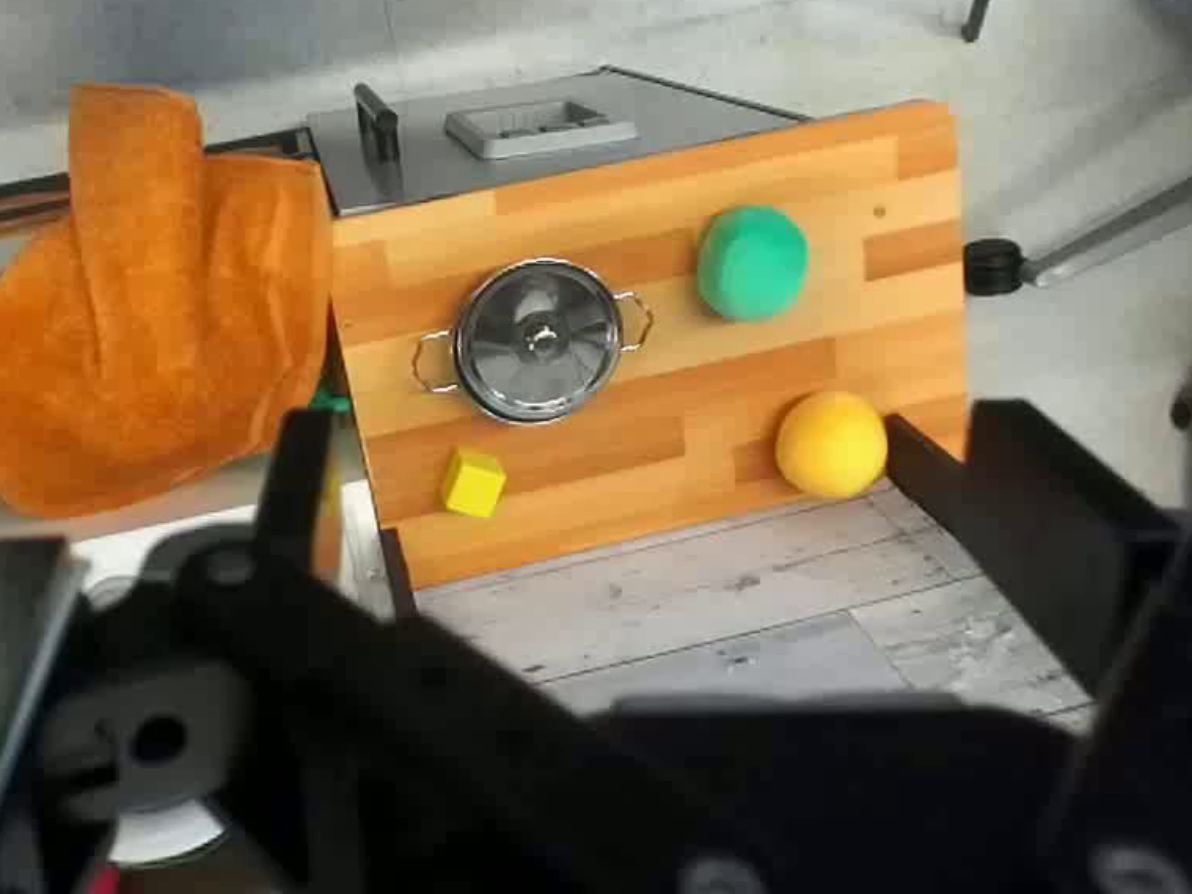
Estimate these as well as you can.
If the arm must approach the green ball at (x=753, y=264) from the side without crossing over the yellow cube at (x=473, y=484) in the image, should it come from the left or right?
right
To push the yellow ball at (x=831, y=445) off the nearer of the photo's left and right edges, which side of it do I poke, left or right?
left
